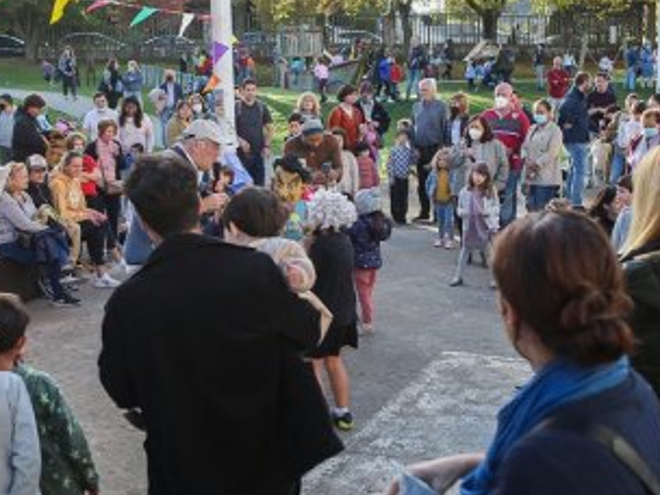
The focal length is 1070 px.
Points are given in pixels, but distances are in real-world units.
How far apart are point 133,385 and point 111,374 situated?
0.08 metres

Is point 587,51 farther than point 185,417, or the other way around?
point 587,51

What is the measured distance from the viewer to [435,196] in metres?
13.2

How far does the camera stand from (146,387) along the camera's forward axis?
3298 mm

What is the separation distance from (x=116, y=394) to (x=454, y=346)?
18.3 ft

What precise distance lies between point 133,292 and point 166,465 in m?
0.56

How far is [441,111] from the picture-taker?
15439 millimetres

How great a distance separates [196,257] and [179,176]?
29cm

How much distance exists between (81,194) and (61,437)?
8120 mm

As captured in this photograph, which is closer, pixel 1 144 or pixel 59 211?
pixel 59 211

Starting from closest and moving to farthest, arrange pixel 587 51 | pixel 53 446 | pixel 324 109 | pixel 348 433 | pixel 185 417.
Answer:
pixel 185 417
pixel 53 446
pixel 348 433
pixel 324 109
pixel 587 51

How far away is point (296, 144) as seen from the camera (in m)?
11.2

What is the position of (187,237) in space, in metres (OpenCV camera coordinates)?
(-0.44, -0.03, 3.26)

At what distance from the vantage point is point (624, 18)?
43109mm

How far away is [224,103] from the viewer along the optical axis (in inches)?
493

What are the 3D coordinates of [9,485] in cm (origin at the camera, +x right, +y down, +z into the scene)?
(-108, 80, 355)

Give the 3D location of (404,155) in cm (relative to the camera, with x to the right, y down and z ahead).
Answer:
(100, -124, 1448)

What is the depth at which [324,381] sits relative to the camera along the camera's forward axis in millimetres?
7534

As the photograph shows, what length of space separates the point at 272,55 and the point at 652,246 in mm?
38013

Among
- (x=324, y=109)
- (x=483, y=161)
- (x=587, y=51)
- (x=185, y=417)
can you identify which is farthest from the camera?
(x=587, y=51)

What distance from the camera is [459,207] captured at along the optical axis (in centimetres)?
1173

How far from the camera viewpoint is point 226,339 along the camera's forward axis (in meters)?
3.22

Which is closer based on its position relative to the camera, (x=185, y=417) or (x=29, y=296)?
(x=185, y=417)
